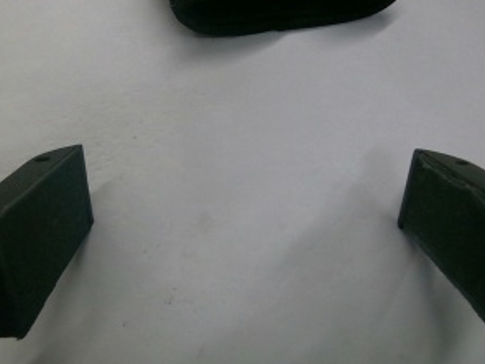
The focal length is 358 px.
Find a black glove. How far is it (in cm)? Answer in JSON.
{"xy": [278, 0], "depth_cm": 13.4}
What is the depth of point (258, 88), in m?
0.122
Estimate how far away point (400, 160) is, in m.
0.111
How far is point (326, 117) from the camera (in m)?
0.117
